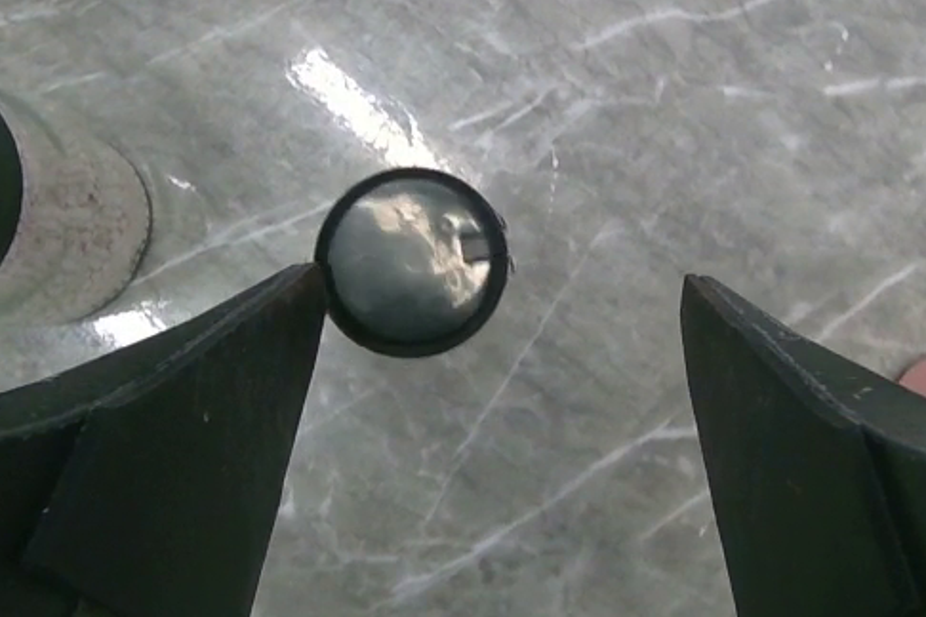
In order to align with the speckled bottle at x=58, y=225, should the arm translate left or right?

The lateral correction needed for the speckled bottle at x=58, y=225 is to the left.

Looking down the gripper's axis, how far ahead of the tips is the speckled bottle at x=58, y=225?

Depth-wise, along the approach, the speckled bottle at x=58, y=225 lies in front of the fingers by 27 mm.

